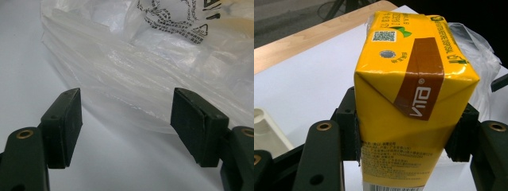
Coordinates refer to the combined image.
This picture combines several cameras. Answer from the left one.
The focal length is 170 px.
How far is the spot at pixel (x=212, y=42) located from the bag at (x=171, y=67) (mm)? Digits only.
53
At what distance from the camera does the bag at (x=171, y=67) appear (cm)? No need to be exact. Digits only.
17
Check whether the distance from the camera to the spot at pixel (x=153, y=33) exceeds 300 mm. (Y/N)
N
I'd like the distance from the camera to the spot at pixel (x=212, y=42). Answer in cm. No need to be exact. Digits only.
18
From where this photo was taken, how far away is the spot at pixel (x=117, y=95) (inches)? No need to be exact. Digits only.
7
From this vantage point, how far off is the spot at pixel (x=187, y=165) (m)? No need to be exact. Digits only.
0.14
